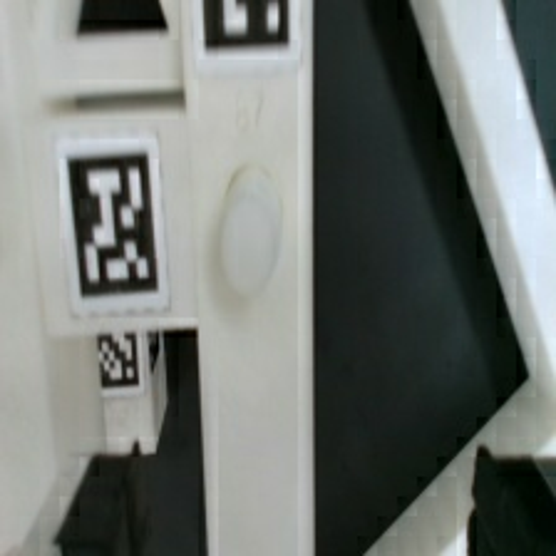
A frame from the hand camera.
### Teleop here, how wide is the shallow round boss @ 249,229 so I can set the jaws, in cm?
1.3 cm

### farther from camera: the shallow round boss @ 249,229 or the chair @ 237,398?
The chair

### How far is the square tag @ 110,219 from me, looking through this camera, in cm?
9.8 cm

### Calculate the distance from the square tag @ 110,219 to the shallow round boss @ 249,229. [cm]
3.9 cm

